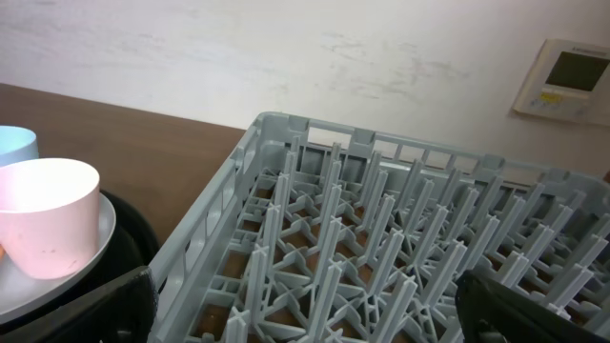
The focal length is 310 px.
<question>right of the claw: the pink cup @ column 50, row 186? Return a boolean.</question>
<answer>false</answer>
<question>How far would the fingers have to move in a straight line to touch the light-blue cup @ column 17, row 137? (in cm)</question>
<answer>about 34 cm</answer>
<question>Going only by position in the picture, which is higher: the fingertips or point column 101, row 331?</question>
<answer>the fingertips</answer>
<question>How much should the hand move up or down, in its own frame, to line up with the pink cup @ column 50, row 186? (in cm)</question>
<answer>down by 6 cm</answer>
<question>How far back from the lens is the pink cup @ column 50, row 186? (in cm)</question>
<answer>about 28 cm</answer>
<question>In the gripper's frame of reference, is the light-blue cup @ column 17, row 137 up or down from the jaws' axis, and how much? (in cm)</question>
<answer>down by 2 cm</answer>
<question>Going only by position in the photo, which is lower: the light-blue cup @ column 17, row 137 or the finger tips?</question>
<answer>the finger tips</answer>
